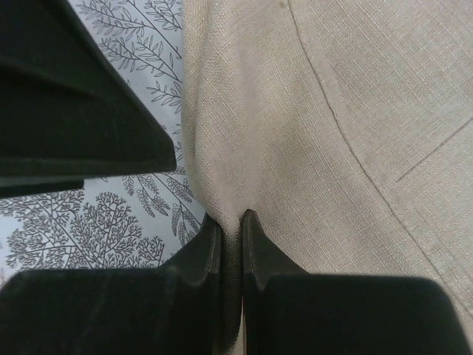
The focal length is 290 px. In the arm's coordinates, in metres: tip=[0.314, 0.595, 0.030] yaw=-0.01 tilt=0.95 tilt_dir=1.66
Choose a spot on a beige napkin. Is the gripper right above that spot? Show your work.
Beige napkin: pixel (327, 116)
Spot straight below the gripper: (234, 218)
Offset right in the picture ≈ 0.048 m
Offset up in the picture ≈ 0.051 m
Picture right, in the arm's axes = (cos(yaw), sin(yaw)) = (cos(-0.01), sin(-0.01)) = (1.000, -0.010)
Picture up, in the arm's axes = (-sin(yaw), cos(yaw)) = (0.010, 1.000)
Move = offset right * picture right + offset up * picture up = 0.048 * (1.000, -0.010) + 0.051 * (0.010, 1.000) = (0.049, 0.051) m
Target = tip + move = (0.314, 0.595) + (0.049, 0.051) = (0.363, 0.646) m
Distance to move = sqrt(0.049^2 + 0.051^2) = 0.071 m
Lined up (within 0.02 m)? 0.071 >= 0.02, so no
